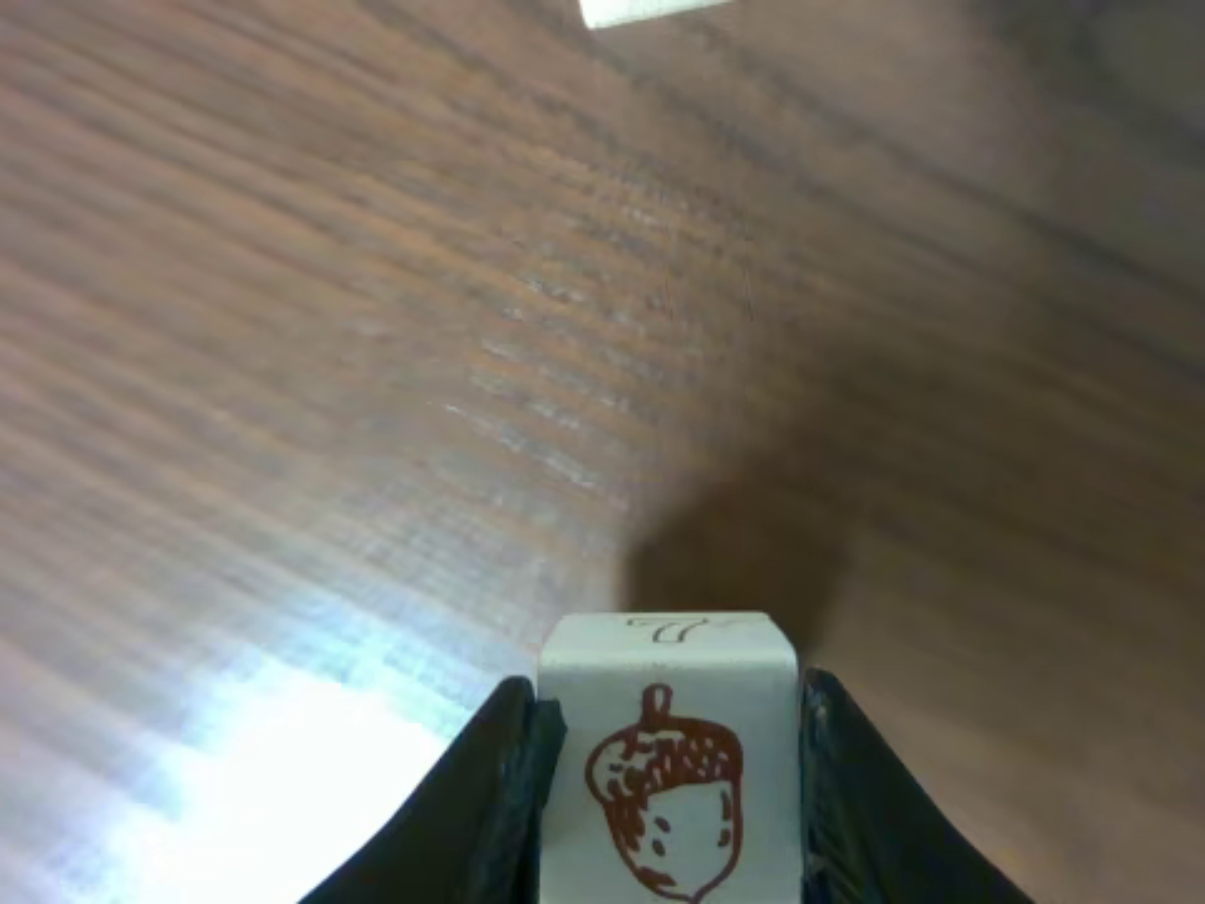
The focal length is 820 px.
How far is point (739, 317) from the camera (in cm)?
13.9
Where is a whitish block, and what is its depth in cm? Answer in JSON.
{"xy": [671, 827], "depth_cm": 9.1}
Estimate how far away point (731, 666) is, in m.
0.094
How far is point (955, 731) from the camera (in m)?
0.137
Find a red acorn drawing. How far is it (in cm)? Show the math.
Pixel: (666, 767)
Edges: (606, 740), (739, 851)
Size in the image = √((739 − 606)² + (851 − 740)²) = 173 px
Actual size ≈ 1.9 cm
Depth = focal length × actual size ÷ size in the image = 820 × 1.9 ÷ 173 = 9.0 cm
